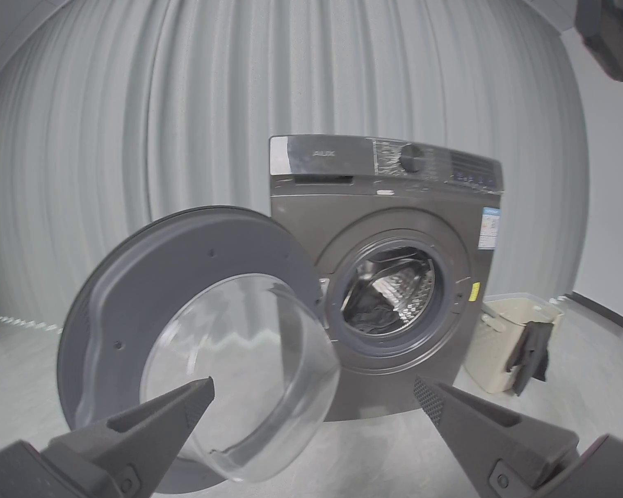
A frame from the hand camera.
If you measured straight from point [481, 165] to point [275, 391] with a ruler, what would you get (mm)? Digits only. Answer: 695
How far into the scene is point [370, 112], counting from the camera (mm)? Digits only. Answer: 896
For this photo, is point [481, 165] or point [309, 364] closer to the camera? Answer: point [309, 364]
